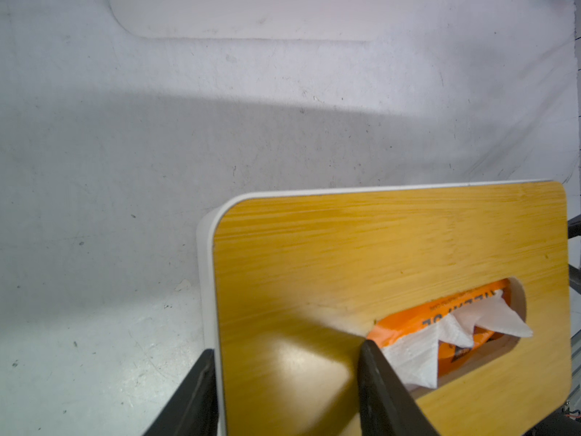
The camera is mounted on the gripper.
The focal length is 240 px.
<question>From the camera, how far is the white tissue sheet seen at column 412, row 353 in cm? Reply in plain English.</question>
<answer>Somewhere near 10.0 cm.</answer>
<question>right of the claw: the white tissue sheet?</question>
<answer>yes</answer>
